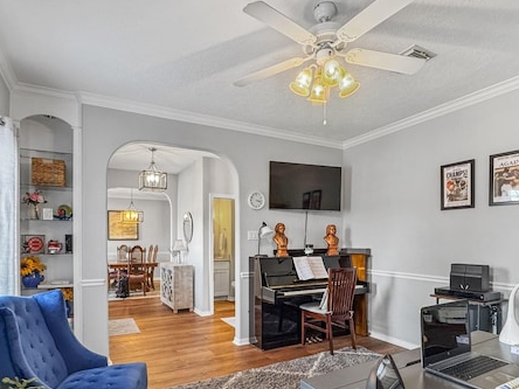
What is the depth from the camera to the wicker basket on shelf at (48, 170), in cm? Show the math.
Opposite edges: (30, 172), (66, 172)
Actual size across the view ~ 34.6 cm
Apparent size = 66 - 30 = 36 px
Focal length ~ 330 px
Depth = focal length * actual size / apparent size = 330 * 34.6 / 36 = 317.2 cm
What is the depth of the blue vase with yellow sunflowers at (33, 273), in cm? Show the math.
Opposite edges: (33, 255), (33, 288)
Actual size across the view ~ 31.0 cm
Apparent size = 288 - 255 = 33 px
Depth = focal length * actual size / apparent size = 330 * 31.0 / 33 = 310.0 cm
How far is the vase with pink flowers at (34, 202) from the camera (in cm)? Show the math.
Opposite edges: (34, 189), (34, 219)
Actual size across the view ~ 28.4 cm
Apparent size = 219 - 189 = 30 px
Depth = focal length * actual size / apparent size = 330 * 28.4 / 30 = 312.4 cm
